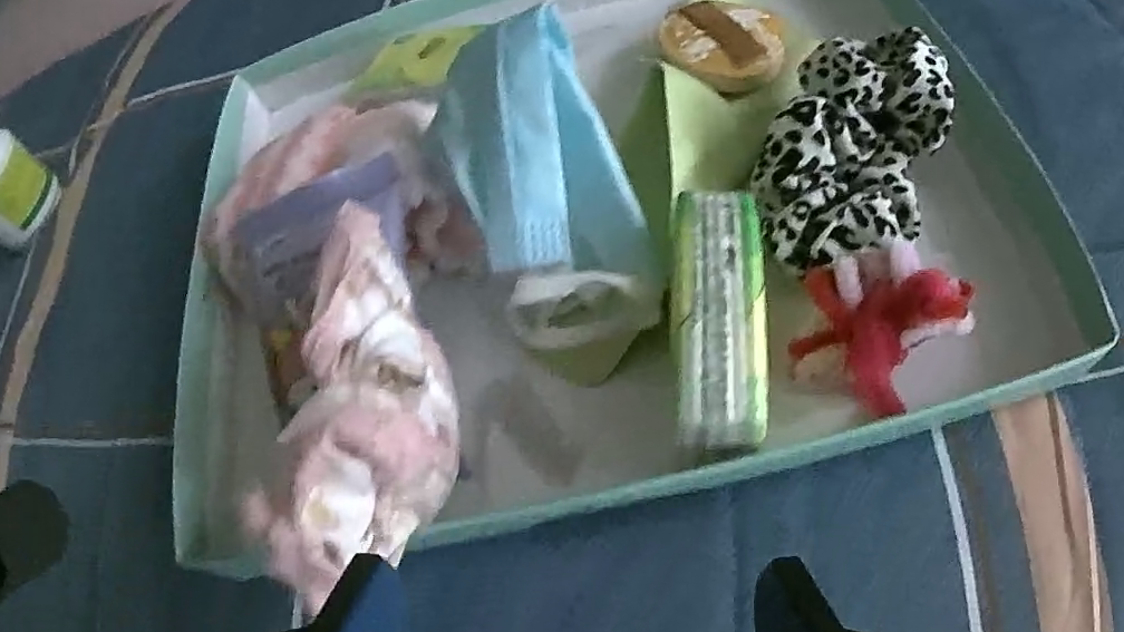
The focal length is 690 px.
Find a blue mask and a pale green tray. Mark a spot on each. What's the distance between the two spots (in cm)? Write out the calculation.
Blue mask: at (523, 144), depth ≈ 17.4 cm
Pale green tray: at (988, 134), depth ≈ 19.4 cm
Gap across the image ≈ 15.9 cm
Depth gap = 19.4 - 17.4 = 2.0 cm
Total distance = sqrt(gap across the image^2 + depth gap^2) = sqrt(15.9^2 + 2.0^2) = 16.0 cm
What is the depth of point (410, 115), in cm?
22.1
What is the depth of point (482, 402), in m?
0.212
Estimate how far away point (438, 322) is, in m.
0.227
